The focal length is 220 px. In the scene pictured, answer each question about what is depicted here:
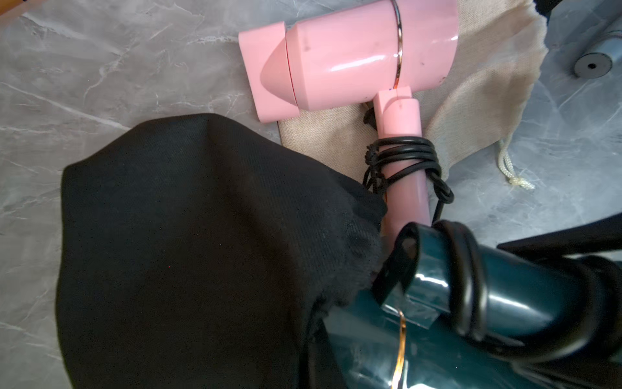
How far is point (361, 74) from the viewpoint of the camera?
0.526 ft

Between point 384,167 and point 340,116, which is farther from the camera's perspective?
point 340,116

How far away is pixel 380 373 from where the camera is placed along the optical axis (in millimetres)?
92

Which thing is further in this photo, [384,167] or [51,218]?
[51,218]

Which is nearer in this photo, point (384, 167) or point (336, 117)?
point (384, 167)

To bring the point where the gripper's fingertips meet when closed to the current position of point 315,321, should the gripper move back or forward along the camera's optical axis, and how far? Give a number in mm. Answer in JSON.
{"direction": "back", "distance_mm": 17}

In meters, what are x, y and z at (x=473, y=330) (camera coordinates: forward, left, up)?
(0.083, -0.064, -0.049)

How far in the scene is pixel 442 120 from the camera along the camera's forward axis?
0.610 feet

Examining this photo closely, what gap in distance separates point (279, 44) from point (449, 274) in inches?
6.98

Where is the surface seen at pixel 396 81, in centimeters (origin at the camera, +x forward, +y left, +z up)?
(16.5, -6.9, 7.8)

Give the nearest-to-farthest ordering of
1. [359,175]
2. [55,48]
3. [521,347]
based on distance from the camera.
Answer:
[521,347], [359,175], [55,48]

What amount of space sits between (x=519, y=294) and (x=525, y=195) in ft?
0.611

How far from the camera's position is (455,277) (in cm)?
8.3

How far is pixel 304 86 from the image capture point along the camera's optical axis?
0.166 m

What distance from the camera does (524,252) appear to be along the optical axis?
10.8cm

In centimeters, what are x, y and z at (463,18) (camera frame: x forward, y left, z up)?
(20.2, -14.8, 14.9)

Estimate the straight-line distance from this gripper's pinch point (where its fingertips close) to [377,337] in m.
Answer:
0.034

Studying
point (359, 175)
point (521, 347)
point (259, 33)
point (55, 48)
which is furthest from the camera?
point (55, 48)

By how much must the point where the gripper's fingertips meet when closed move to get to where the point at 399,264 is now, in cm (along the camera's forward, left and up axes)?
(0.2, -4.2, 2.0)

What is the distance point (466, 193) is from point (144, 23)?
0.369 m

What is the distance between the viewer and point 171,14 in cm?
23.4

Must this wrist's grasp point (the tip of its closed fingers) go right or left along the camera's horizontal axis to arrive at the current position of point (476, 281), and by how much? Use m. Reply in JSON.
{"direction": "right", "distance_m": 0.063}

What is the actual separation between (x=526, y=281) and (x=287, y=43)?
0.609 ft

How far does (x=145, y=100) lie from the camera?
0.224 meters

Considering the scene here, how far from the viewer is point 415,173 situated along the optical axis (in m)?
0.166

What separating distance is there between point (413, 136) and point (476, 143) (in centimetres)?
9.3

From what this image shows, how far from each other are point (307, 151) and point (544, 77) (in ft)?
0.825
